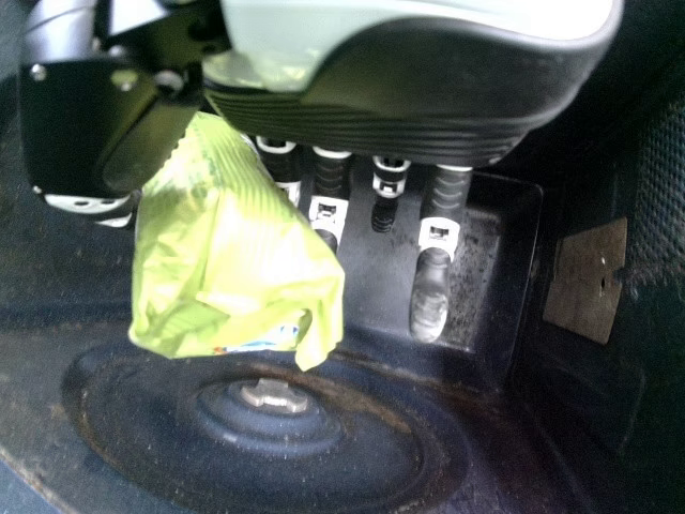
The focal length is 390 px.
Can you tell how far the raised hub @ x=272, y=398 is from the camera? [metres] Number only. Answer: 0.210
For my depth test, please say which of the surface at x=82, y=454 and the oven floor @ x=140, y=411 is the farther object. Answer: oven floor @ x=140, y=411
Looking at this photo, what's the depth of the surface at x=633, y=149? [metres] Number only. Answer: 0.149
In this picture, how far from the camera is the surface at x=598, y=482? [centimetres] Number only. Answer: 10.9
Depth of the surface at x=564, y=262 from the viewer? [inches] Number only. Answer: 9.1
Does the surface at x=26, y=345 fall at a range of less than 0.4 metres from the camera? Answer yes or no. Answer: Yes.
